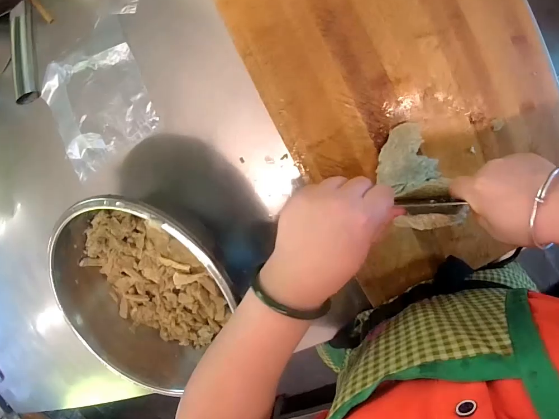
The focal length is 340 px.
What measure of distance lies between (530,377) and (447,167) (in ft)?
0.85

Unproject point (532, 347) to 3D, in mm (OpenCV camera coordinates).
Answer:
(147, 86, 151)

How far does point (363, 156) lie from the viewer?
13.91 inches

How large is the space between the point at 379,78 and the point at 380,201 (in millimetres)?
149

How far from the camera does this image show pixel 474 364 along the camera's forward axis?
6.66 inches

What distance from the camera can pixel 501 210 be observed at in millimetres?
214

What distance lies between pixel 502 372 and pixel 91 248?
0.46 metres

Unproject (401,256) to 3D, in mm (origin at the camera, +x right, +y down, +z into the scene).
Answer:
(144, 57, 389)

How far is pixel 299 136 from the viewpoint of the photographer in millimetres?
355

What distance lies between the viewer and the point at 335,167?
361mm

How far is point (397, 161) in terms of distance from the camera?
0.34m

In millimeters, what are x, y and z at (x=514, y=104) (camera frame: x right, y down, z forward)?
(256, -119, 302)

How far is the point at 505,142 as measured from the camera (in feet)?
1.05

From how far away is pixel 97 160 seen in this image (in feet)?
1.40

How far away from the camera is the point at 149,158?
474 millimetres
